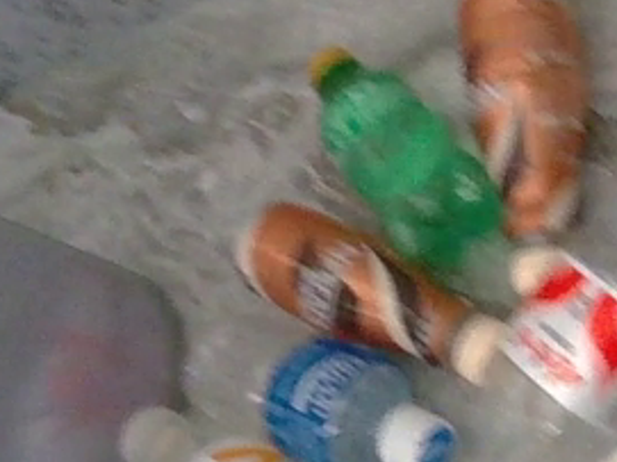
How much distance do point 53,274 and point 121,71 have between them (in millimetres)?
288

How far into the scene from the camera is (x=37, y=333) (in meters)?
0.51

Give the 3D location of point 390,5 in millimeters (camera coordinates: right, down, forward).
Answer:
(53, -145, 572)

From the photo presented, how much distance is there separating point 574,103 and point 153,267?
0.35 metres

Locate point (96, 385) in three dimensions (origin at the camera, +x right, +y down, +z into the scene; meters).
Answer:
(-0.123, 0.091, 0.531)

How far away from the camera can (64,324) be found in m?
0.53

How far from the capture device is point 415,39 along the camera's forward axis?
0.55 m

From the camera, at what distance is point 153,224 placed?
67.3 cm

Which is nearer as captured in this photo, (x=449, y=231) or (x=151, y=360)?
(x=449, y=231)

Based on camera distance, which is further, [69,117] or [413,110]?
[69,117]

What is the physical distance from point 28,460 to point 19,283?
0.10 meters

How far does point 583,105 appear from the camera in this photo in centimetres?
42.1

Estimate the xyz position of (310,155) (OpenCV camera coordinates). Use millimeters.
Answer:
(2, -48, 577)

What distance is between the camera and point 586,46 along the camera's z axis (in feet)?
1.50

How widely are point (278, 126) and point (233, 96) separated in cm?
6.5

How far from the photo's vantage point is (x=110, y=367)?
54.5 cm

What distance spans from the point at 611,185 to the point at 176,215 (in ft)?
1.11

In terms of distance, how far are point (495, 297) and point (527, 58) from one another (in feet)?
0.38

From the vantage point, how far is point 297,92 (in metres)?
0.61

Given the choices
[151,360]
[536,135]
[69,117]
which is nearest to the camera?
[536,135]

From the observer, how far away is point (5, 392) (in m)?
0.49

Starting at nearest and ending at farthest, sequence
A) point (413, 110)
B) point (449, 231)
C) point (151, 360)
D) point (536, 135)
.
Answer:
point (536, 135) < point (449, 231) < point (413, 110) < point (151, 360)
